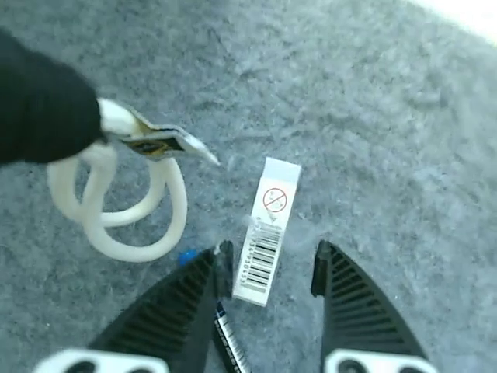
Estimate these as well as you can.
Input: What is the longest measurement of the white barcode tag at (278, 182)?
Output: Around 6.0 centimetres.
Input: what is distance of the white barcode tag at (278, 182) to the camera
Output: Around 14.3 centimetres.
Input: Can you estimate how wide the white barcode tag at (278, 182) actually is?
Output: Around 1.5 centimetres.
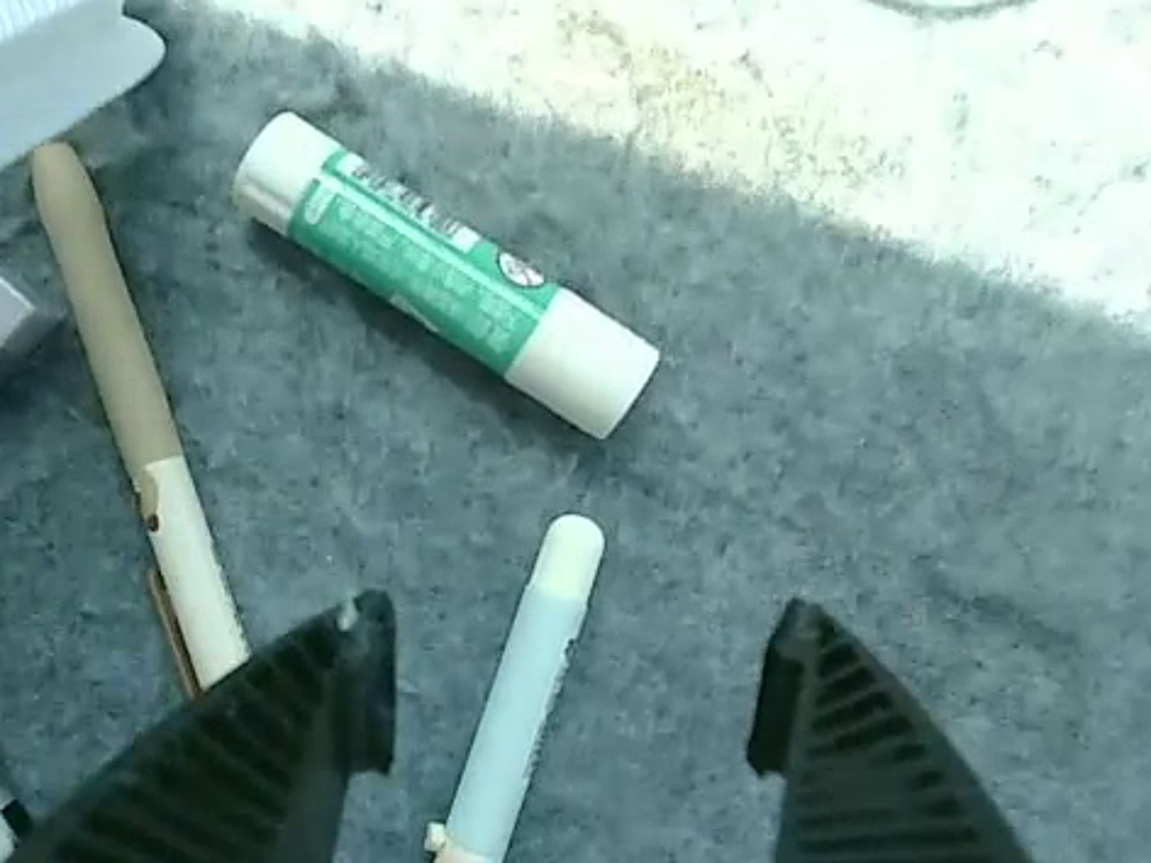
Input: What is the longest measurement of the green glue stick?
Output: Around 8.0 centimetres.
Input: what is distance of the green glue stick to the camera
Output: Around 19.1 centimetres.
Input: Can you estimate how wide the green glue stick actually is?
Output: Around 1.8 centimetres.
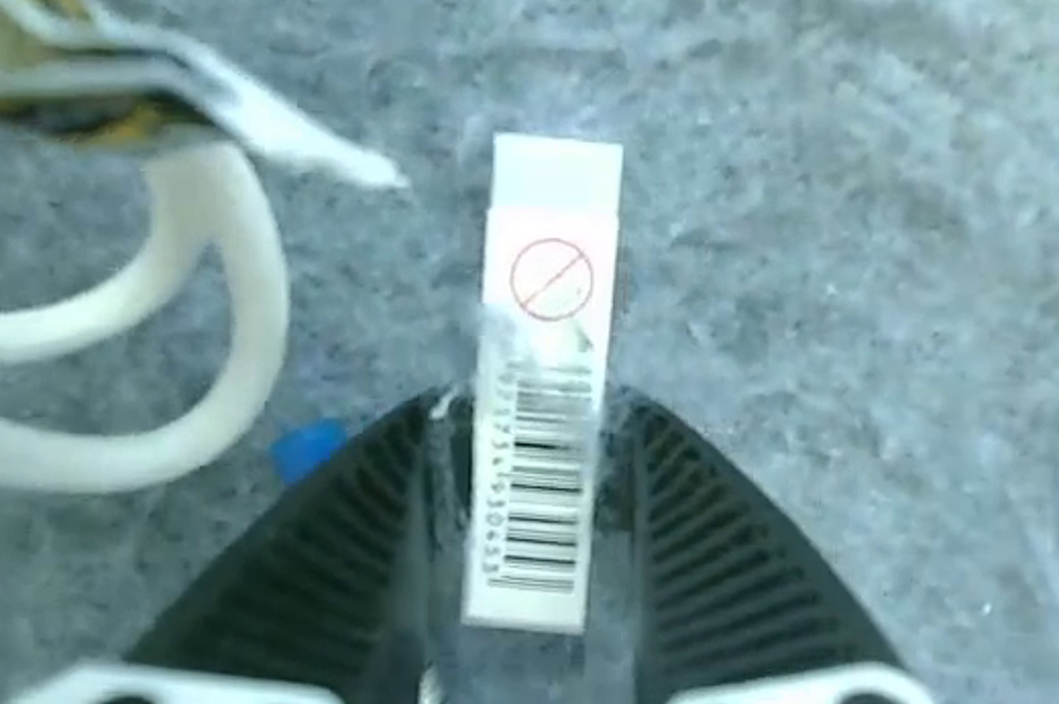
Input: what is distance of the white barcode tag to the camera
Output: Around 11.9 centimetres.
